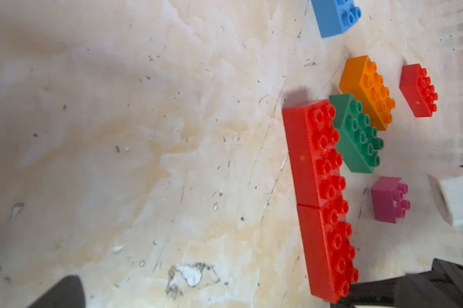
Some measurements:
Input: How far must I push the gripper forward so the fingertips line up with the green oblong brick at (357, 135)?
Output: Roughly 153 millimetres ahead of the tips.
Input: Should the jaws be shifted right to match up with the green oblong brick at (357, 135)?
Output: Yes
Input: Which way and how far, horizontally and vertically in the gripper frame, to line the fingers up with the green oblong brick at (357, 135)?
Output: Move 92 millimetres right and 41 millimetres down.
